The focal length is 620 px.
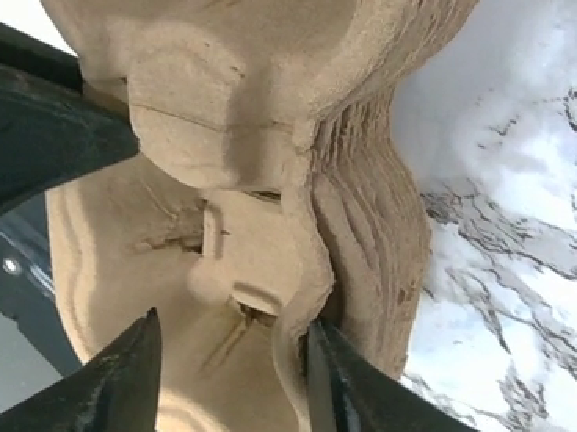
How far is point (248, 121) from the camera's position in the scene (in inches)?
5.36

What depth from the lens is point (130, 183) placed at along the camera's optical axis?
0.179m

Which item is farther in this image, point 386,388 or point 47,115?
point 47,115

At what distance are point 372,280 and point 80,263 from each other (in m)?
0.091

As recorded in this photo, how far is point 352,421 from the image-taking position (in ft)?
0.276

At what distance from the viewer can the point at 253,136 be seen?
0.139 meters

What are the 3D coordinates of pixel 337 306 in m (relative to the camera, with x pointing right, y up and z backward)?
(0.011, -0.021, -0.141)

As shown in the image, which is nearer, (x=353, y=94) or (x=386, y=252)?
(x=353, y=94)

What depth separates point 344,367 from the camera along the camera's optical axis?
0.347 ft

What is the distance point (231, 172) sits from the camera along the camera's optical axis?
0.141 metres

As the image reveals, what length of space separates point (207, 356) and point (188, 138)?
0.078 m

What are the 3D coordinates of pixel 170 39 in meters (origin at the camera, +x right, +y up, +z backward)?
(-0.026, 0.039, -0.136)

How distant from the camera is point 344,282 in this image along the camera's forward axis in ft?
0.454

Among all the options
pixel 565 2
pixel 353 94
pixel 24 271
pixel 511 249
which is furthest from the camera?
pixel 24 271

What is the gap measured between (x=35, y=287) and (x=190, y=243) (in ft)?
0.620

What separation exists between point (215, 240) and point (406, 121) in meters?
0.072

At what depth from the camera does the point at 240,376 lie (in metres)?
0.184

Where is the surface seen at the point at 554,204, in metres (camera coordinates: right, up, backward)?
(0.078, 0.003, -0.186)

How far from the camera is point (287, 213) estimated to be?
135 millimetres

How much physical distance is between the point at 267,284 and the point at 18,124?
0.092 meters

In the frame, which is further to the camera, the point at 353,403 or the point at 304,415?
the point at 304,415

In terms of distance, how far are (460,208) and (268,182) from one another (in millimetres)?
83

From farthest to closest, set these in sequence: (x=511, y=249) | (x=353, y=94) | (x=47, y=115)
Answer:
(x=511, y=249)
(x=47, y=115)
(x=353, y=94)
